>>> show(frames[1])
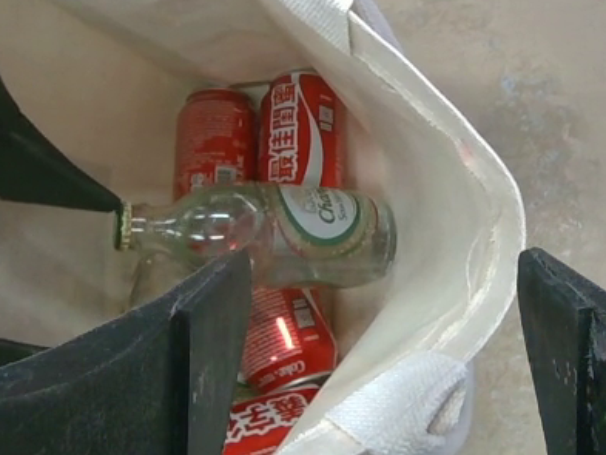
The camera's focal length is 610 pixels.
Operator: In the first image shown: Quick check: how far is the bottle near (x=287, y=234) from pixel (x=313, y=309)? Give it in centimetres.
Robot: 7.5 centimetres
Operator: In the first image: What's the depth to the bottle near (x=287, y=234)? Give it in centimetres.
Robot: 36.5 centimetres
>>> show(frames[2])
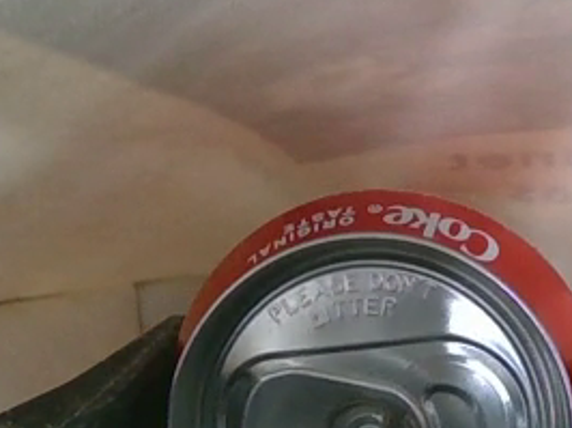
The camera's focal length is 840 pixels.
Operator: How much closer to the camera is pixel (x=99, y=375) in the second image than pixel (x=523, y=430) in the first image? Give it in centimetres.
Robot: 28.5 centimetres
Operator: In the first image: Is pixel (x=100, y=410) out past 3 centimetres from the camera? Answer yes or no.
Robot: yes
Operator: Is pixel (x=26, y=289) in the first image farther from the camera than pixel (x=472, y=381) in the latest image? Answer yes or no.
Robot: yes
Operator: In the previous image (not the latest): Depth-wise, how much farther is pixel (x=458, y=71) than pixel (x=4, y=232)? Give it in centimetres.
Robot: 11.0 centimetres
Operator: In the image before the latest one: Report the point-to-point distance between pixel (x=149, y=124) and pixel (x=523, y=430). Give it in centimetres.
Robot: 35.7 centimetres
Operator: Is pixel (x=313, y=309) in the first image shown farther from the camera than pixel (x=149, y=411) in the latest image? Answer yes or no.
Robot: yes
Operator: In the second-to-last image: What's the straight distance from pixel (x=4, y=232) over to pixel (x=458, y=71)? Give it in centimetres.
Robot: 35.5 centimetres
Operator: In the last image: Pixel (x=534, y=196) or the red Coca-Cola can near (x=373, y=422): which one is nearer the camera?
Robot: the red Coca-Cola can near (x=373, y=422)
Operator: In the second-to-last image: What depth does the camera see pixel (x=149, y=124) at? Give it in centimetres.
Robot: 48.8 centimetres
